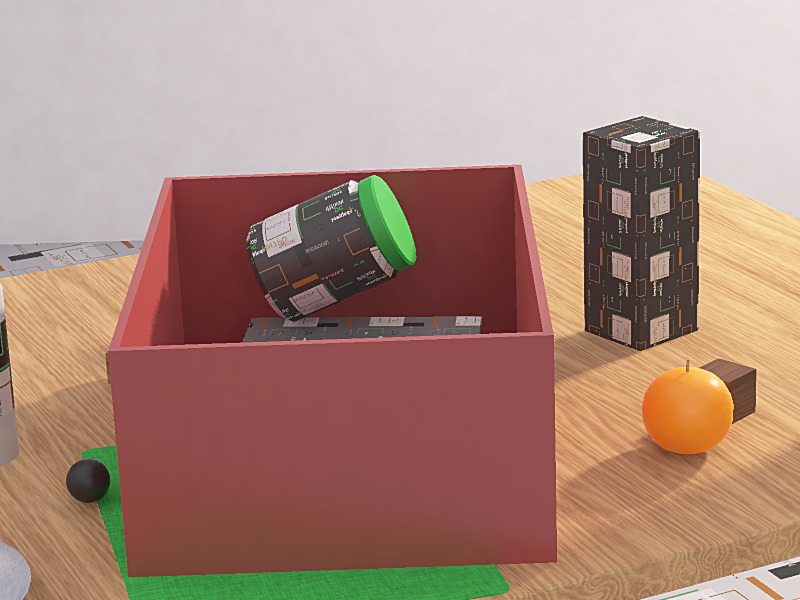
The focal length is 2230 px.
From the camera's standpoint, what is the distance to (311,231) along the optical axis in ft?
5.807

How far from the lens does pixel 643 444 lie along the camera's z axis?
68.62 inches

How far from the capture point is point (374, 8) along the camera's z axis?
429.9 centimetres

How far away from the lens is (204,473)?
1.533 meters

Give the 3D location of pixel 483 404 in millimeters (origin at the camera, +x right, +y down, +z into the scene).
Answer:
(57, 71, 1516)

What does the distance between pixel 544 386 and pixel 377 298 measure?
0.418 meters

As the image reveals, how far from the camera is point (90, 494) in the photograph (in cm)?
166.3

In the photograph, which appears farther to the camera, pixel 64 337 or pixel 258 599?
pixel 64 337

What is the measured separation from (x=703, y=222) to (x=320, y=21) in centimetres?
215.7

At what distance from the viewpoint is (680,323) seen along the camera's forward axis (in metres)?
1.951

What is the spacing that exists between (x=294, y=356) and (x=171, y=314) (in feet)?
1.139

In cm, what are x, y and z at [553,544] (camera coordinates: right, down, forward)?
(10.7, 17.0, 155.3)

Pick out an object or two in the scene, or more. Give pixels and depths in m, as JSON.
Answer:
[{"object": "box", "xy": [641, 231], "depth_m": 1.890}]

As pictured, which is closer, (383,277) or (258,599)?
(258,599)

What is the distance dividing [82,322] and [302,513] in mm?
566

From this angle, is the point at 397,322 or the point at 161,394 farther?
the point at 397,322

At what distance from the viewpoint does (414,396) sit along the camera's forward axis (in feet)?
4.967

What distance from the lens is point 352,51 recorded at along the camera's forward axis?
4.329 meters
